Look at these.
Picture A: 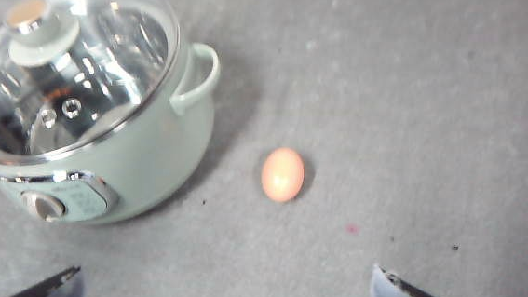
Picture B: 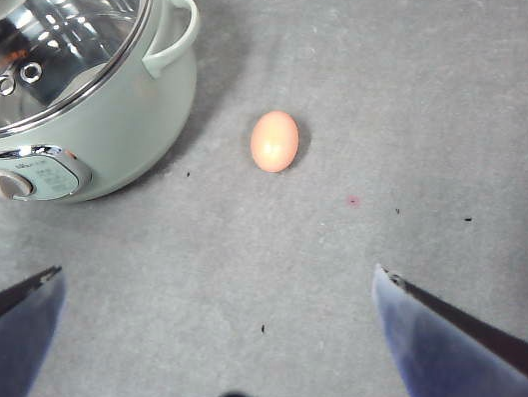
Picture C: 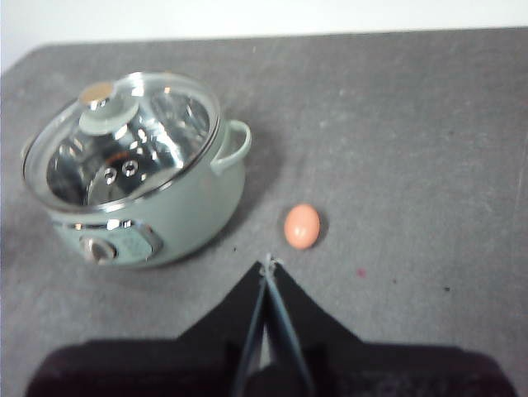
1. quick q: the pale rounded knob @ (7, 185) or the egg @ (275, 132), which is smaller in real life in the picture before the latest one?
the pale rounded knob
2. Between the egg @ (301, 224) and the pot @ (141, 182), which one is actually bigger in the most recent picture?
the pot
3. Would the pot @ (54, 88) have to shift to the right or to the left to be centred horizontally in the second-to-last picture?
right
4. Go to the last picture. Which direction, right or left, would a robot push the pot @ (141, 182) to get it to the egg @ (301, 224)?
right
